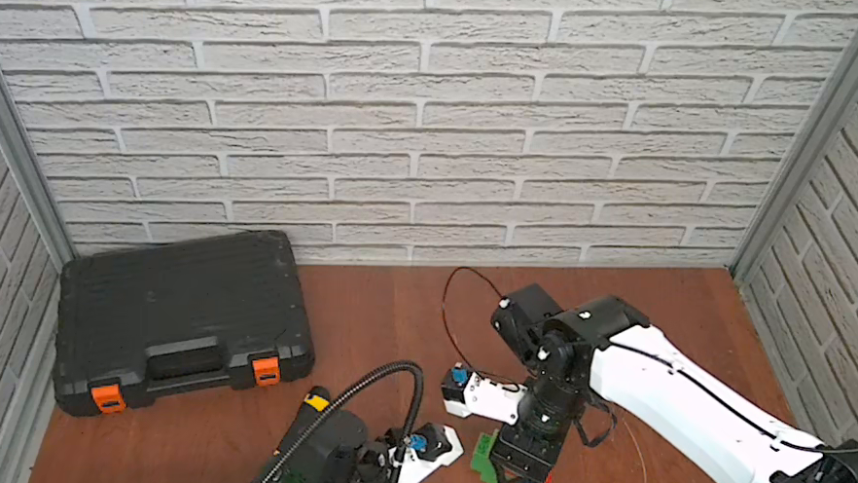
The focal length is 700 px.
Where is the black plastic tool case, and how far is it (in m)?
(144, 326), 1.046 m
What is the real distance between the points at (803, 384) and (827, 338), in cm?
10.3
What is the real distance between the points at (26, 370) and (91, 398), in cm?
22.3
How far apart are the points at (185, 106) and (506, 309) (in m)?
0.605
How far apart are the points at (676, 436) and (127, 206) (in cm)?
94.6
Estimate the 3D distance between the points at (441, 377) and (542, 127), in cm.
48.2
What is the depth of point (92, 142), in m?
1.081
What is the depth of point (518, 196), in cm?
116.7
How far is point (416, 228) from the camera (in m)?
1.213
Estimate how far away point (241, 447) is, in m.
1.003
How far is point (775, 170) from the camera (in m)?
1.124
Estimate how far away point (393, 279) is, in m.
1.219
